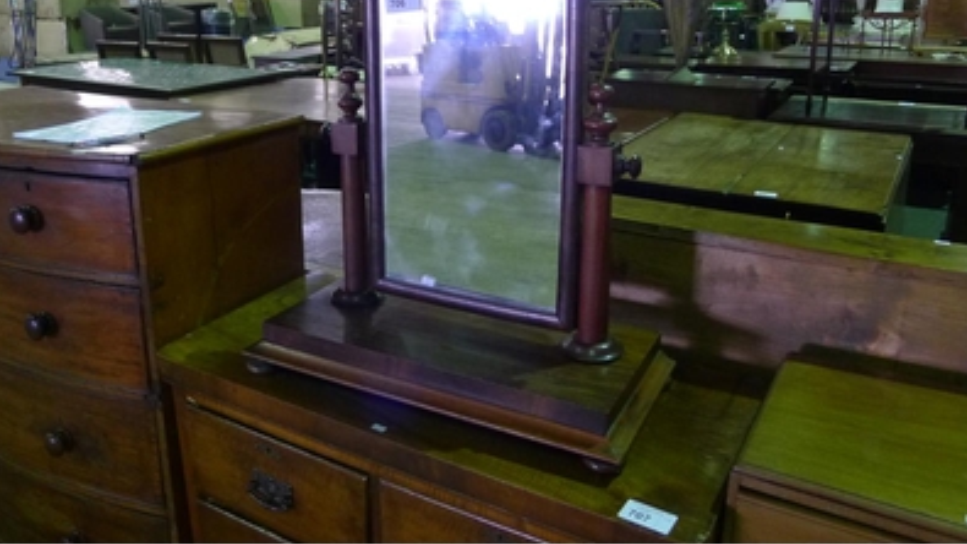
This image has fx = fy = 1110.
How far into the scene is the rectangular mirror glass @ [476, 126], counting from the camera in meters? 1.65 meters
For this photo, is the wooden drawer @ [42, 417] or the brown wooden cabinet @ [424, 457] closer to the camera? the brown wooden cabinet
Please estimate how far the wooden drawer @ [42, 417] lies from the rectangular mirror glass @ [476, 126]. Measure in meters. 0.89 meters
